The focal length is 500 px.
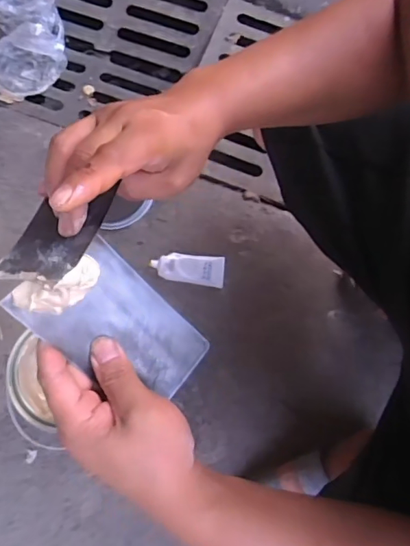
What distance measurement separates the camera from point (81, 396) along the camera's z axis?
30.7 cm

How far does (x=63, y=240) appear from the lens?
0.315 meters

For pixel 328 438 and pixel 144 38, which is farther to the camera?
pixel 144 38

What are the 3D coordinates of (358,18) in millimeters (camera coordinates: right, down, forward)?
(119, -197, 388)

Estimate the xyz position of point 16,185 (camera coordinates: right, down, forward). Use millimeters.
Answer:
(-345, -161, 898)

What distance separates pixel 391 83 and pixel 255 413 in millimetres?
589

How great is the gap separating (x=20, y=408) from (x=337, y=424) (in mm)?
505

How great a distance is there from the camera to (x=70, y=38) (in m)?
1.030

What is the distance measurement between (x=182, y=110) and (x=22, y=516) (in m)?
0.726

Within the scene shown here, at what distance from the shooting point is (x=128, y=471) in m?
0.293

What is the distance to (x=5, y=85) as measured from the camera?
96.1 cm

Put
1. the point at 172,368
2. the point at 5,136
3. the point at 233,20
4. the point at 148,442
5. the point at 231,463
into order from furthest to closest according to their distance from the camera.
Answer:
1. the point at 233,20
2. the point at 5,136
3. the point at 231,463
4. the point at 172,368
5. the point at 148,442

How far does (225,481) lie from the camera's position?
327 millimetres

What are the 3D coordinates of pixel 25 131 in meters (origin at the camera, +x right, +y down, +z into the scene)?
(-0.338, -0.266, 0.924)

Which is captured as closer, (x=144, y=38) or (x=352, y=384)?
(x=352, y=384)

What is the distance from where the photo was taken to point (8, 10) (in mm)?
999

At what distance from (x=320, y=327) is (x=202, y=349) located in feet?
1.723

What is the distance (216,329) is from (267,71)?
1.795ft

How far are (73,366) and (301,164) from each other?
1.270ft

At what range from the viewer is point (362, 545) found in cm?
32.0

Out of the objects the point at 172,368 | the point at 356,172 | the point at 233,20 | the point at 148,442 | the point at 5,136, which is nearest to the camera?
the point at 148,442

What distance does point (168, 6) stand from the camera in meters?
1.041

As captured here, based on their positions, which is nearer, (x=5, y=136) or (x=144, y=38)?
(x=5, y=136)
